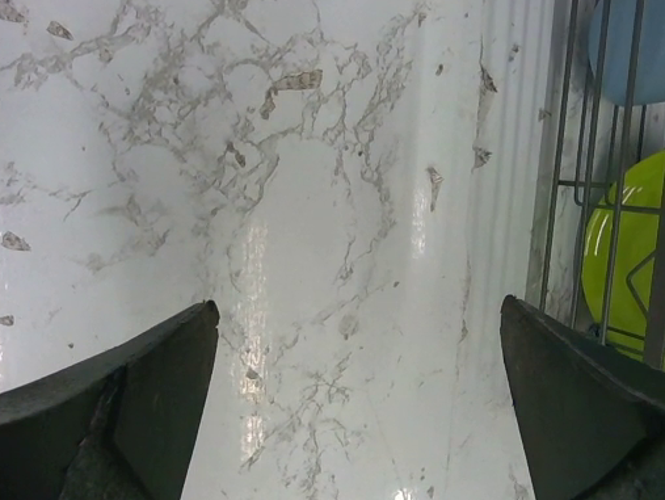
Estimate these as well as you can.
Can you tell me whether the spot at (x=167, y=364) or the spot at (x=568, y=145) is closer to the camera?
spot at (x=167, y=364)
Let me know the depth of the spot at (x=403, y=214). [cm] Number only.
29.7
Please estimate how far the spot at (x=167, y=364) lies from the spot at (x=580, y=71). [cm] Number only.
33.4
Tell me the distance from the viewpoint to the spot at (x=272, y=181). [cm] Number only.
26.4
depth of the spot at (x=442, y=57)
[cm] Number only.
29.2
